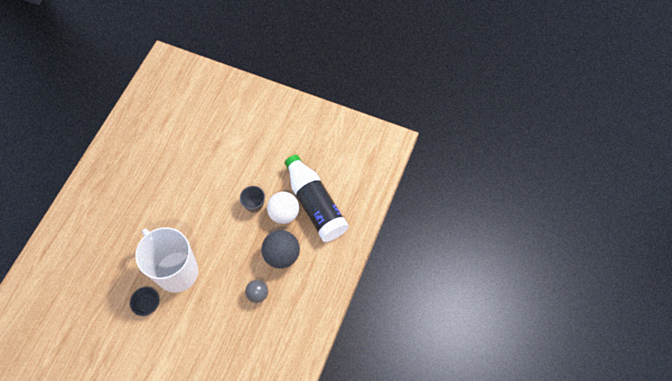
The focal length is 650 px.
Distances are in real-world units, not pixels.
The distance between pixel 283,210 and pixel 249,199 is 9.4 centimeters.
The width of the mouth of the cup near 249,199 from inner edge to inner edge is 4.2 centimeters.
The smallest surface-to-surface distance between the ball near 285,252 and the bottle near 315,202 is 4.0 centimeters.
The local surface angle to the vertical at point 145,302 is 90°.
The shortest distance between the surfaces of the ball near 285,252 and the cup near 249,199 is 5.5 centimeters.
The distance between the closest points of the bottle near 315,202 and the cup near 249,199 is 5.1 centimeters.
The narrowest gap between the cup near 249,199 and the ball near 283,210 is 0.7 centimeters.
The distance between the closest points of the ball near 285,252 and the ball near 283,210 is 1.8 centimeters.
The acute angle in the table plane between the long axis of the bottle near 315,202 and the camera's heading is 30°.
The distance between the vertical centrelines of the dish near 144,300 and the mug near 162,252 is 7.3 centimeters.
